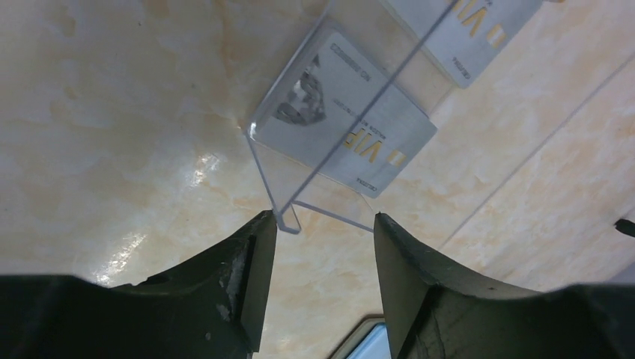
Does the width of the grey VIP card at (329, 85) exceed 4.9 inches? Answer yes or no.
No
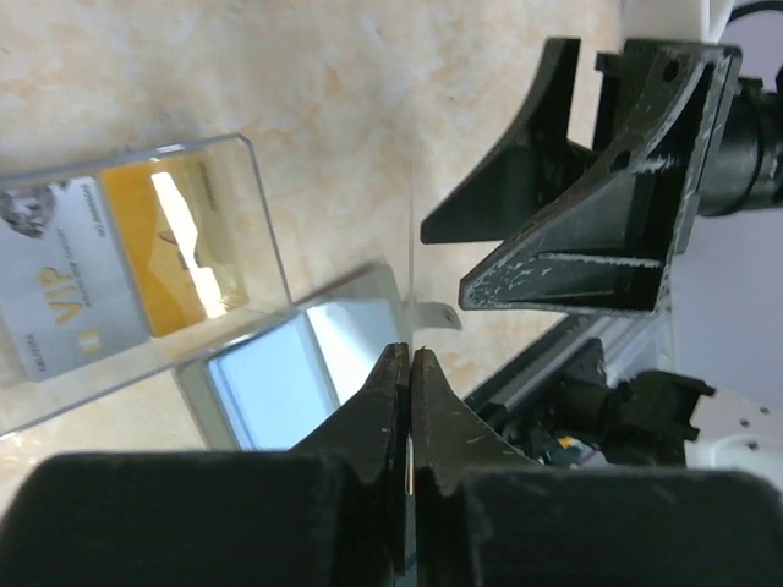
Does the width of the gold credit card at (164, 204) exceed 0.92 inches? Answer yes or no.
Yes
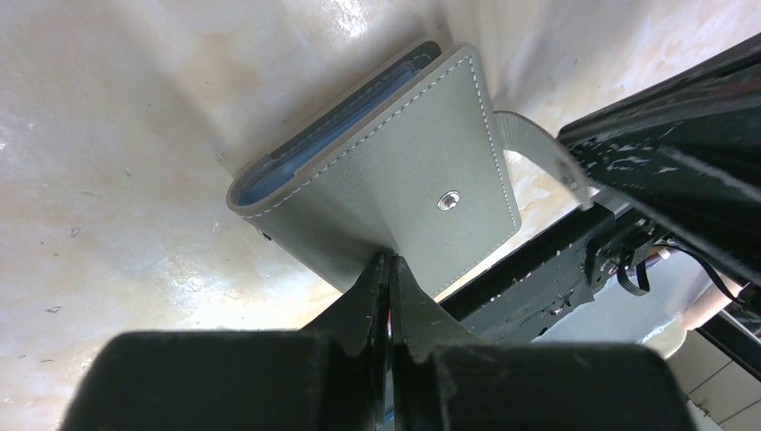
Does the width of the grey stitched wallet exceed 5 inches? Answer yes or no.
No
